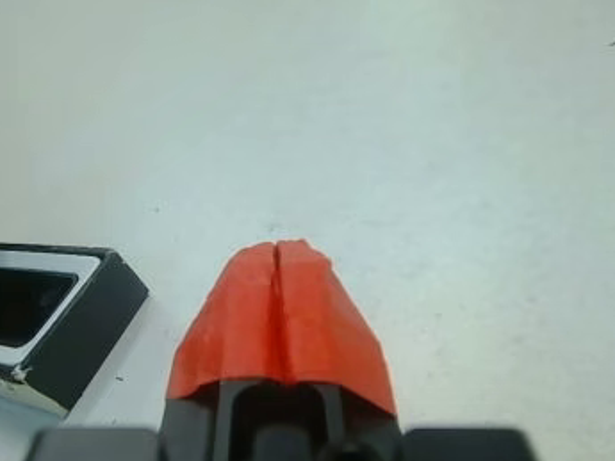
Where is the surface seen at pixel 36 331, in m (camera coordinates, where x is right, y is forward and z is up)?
(-0.077, 0.145, -0.029)

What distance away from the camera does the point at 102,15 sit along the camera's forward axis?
484mm

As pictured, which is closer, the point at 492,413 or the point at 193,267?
the point at 492,413

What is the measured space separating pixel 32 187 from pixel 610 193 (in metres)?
0.259

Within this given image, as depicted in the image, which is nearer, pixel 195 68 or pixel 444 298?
pixel 444 298

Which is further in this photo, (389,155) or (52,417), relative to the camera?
(389,155)

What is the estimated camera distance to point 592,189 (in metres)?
0.142

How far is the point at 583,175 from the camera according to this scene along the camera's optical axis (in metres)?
0.147

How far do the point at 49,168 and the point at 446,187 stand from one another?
0.723 ft

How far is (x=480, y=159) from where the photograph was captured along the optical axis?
0.166 metres

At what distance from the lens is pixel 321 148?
0.203 meters

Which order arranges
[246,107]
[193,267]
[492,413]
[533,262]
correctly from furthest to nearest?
[246,107]
[193,267]
[533,262]
[492,413]

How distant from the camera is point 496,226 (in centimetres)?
14.3

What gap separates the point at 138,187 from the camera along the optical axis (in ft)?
0.764

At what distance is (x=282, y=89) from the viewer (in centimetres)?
25.1

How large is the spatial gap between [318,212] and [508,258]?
0.063m

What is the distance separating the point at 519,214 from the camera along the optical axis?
0.144 metres

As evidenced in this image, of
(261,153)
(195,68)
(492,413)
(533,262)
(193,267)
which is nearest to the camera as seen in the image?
(492,413)

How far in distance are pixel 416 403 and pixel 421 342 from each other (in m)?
0.016

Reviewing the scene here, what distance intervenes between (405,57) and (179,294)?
0.446 feet

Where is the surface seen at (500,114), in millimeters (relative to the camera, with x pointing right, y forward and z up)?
(61, 179, 36)

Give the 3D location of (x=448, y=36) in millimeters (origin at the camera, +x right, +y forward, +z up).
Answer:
(56, 231, 77)

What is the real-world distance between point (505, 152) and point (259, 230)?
0.258 ft
